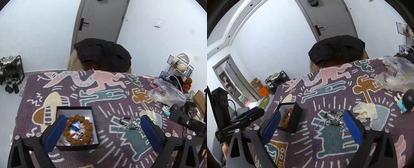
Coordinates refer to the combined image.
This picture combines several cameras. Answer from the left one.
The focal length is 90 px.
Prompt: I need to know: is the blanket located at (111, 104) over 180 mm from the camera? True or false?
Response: true

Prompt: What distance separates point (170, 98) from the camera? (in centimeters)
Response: 39.4 cm

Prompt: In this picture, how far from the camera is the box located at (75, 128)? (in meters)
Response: 0.229 m

